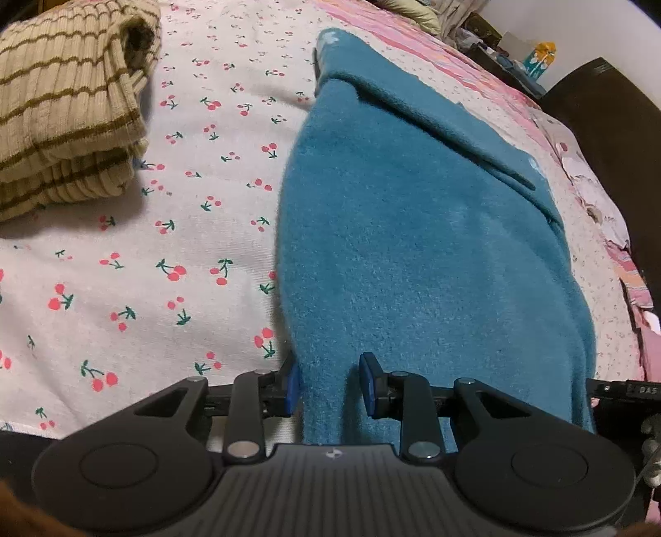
Operator: What's the range from the camera to the teal sweater at [413, 231], in centimetres? A rough figure will do. Return JSON.
Robot: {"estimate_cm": 22}
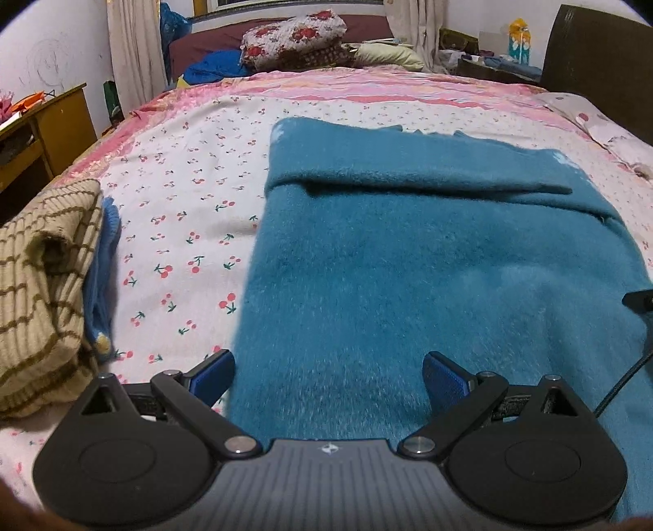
Operator: What's the range from the camera to the blue garment at [102, 266], in centimetres? A rough figure will do. Return JSON.
Robot: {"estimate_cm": 21}
